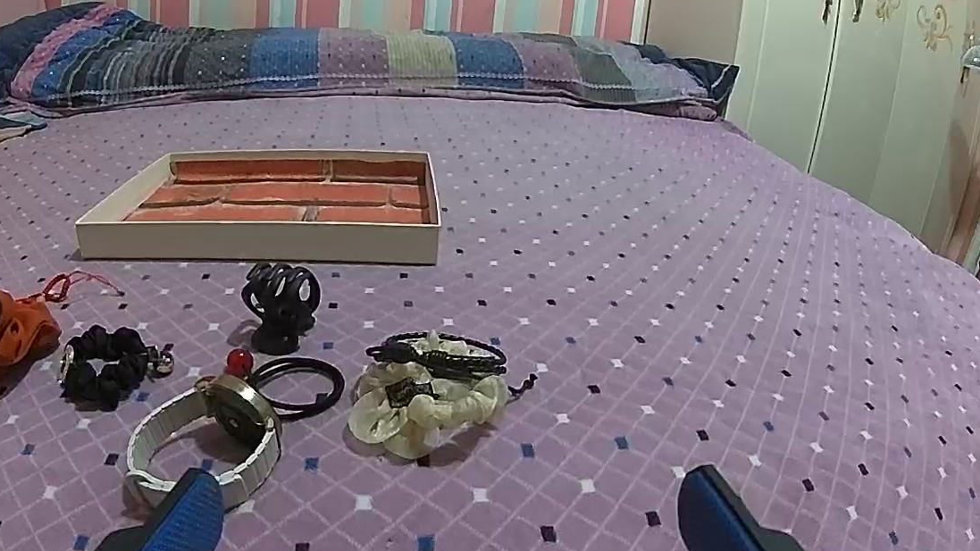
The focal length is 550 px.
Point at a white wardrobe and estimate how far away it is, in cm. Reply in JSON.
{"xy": [845, 62], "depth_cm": 132.2}
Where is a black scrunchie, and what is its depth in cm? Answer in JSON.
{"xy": [105, 388], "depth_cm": 26.6}
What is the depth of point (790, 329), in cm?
41.0
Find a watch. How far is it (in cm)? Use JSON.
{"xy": [230, 400], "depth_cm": 25.0}
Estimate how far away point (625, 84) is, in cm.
136.0
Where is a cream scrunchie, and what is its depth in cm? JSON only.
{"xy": [408, 433], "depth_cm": 27.0}
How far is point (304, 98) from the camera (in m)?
1.148
